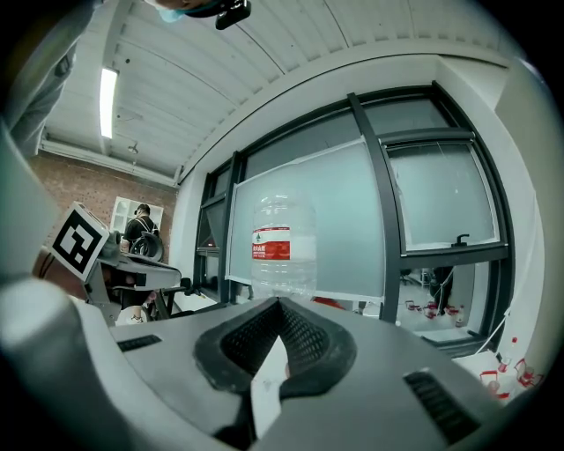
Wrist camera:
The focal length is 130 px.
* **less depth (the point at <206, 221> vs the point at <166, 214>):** the point at <206, 221>
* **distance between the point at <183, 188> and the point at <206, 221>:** 113 cm
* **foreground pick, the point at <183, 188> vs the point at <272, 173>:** the point at <272, 173>
